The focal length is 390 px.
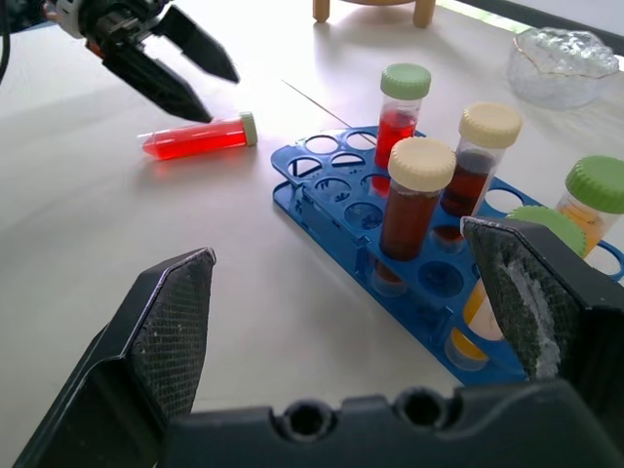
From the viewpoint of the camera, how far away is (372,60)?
55.7 cm

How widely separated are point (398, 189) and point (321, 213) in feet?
0.28

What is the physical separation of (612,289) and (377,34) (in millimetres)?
652

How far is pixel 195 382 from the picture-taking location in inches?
3.18

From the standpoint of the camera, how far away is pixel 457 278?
23.2 cm

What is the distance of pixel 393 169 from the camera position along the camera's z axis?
0.658ft

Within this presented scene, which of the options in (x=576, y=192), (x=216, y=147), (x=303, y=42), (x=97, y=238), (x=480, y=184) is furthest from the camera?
(x=303, y=42)

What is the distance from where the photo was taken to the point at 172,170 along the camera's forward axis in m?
0.38

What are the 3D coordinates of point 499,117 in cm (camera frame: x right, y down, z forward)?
(11.1, -6.7, 21.9)

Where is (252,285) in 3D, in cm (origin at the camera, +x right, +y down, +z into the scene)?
(-4.1, 3.9, 28.7)

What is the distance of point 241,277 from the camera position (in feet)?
0.96

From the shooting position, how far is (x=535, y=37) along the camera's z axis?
1.543 feet

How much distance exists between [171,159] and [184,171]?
0.03m

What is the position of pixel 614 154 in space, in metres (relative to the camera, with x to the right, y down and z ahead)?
(0.347, -0.089, 0.425)

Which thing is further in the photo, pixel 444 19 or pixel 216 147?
pixel 444 19

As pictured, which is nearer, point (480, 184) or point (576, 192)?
point (576, 192)

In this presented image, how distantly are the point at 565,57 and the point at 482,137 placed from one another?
351 millimetres

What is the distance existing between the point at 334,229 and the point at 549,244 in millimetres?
210

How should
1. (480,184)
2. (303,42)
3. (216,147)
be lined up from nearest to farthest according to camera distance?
(480,184) < (216,147) < (303,42)

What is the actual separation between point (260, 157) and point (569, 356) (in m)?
0.36

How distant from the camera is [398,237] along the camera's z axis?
22.5cm

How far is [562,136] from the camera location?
1.451ft
